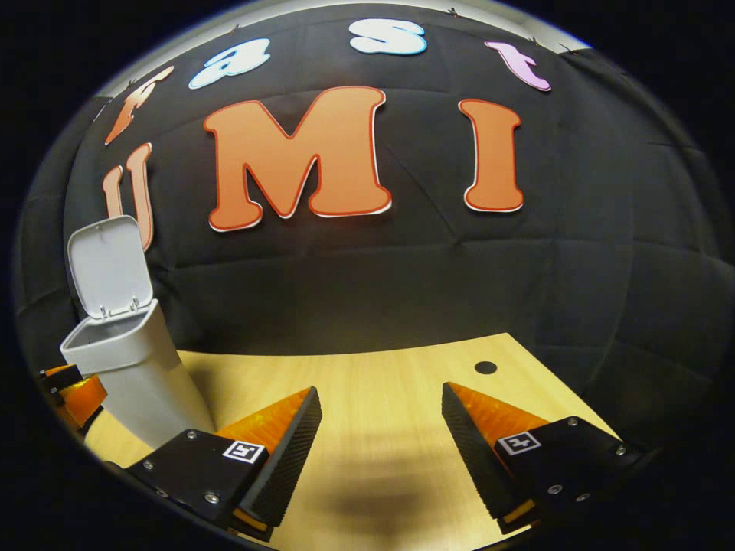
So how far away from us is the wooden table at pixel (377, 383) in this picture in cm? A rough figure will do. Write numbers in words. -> Fifty-three centimetres.
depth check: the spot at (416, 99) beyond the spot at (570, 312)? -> Nope.
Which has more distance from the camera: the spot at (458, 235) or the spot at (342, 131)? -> The spot at (458, 235).
